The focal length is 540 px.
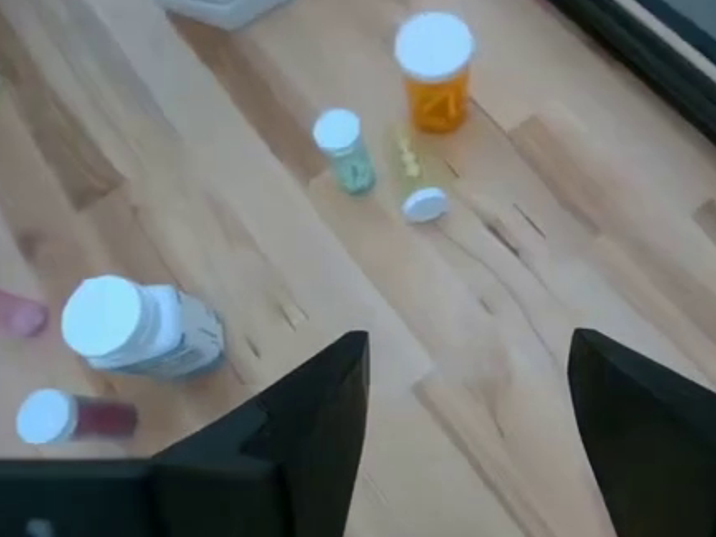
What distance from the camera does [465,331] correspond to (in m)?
0.31

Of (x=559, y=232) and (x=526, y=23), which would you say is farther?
(x=526, y=23)

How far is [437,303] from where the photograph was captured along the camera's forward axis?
1.055 feet

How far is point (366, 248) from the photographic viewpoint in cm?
34.2

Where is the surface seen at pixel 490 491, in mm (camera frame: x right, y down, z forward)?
(71, 120, 283)

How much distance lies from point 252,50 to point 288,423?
0.39 m

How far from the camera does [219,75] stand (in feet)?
1.34

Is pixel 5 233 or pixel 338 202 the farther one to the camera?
pixel 5 233

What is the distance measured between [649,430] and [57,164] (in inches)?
17.05

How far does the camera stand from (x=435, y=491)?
0.946 feet

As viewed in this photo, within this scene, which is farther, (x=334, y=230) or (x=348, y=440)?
(x=334, y=230)

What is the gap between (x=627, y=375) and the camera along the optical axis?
3.09 inches

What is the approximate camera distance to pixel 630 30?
335 millimetres

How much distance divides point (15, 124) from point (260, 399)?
1.449 ft

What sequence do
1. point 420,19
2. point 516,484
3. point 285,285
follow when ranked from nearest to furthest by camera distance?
point 516,484, point 420,19, point 285,285

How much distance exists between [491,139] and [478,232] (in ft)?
0.22

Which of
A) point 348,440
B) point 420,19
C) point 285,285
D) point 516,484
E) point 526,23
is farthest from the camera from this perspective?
point 526,23

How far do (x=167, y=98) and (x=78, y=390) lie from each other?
0.21 meters

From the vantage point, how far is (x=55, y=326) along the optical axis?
0.37 m

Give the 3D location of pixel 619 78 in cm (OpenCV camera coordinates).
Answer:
(17.6, -12.9, 34.4)

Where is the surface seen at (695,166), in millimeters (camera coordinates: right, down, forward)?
(212, -65, 315)

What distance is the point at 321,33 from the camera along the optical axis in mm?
404

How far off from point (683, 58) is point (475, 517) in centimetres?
30.8
